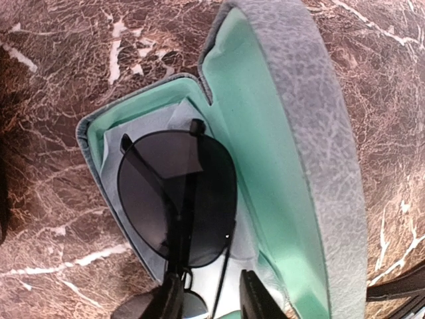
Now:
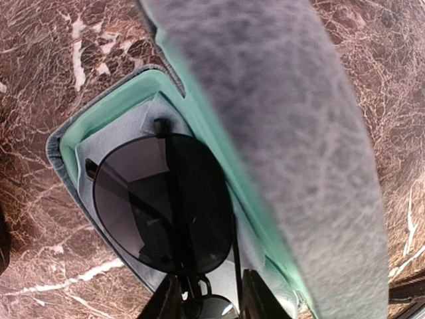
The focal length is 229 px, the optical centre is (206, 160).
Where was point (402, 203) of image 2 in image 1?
[375, 220]
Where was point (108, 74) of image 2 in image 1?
[141, 74]
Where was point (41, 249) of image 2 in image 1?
[41, 230]
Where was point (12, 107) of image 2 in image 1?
[39, 87]
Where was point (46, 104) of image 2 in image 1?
[77, 90]
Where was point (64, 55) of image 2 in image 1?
[102, 50]
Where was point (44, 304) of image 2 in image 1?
[30, 289]
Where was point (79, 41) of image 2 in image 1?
[118, 40]
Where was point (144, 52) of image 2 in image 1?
[176, 62]
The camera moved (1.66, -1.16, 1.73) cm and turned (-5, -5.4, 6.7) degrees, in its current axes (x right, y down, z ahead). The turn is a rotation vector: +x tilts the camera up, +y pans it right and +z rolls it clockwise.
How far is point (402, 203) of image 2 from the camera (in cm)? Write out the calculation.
Match in image 1: (375, 220)
Lens distortion: too large to triangulate
Estimated depth: about 12.5 cm
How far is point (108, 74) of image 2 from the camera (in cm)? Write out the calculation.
Match in image 1: (141, 74)
Lens distortion: too large to triangulate
Estimated depth: about 9.7 cm
